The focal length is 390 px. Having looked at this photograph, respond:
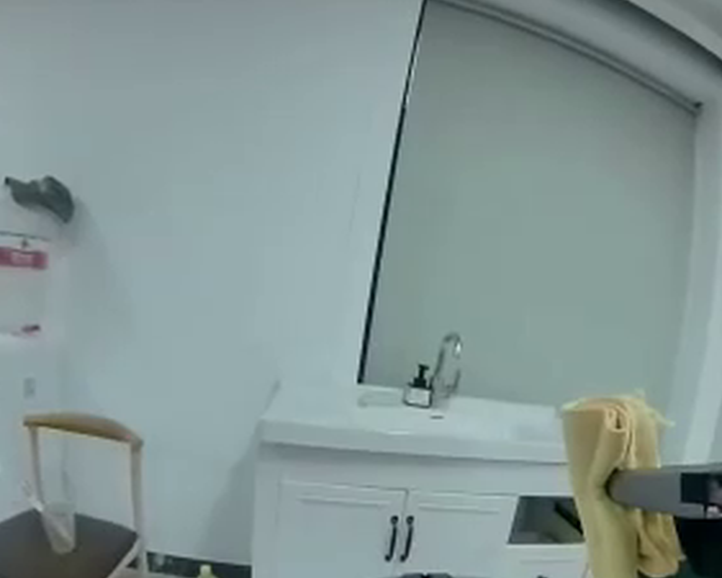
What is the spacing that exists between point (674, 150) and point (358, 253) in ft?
5.872

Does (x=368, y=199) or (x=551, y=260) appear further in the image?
(x=551, y=260)

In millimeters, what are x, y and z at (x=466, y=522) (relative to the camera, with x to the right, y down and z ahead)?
(250, 566, 805)

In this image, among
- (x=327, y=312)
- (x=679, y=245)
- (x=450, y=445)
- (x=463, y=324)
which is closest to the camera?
(x=450, y=445)

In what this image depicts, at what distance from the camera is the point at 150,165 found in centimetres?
133.9

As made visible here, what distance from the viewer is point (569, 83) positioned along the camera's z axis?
1652 mm

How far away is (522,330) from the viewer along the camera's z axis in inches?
58.71

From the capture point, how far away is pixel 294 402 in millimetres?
1048

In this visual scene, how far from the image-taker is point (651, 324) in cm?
155.3

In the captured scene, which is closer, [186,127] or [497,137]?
[186,127]

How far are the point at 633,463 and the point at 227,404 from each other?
1271mm

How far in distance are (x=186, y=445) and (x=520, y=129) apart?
181.8 cm

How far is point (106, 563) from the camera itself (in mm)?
686

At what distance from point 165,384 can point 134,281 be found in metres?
0.367

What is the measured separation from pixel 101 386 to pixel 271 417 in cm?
86.7

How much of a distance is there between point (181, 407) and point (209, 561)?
60.1 centimetres

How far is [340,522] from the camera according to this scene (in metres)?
0.786

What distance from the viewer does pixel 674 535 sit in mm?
177

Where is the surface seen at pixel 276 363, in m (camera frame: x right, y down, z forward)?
(-0.289, 0.244, 1.293)

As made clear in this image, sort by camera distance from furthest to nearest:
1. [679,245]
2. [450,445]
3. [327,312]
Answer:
[679,245], [327,312], [450,445]

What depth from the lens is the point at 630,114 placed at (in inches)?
65.79

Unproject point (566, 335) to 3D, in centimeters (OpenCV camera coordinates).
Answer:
(87.3, 17.2, 150.6)
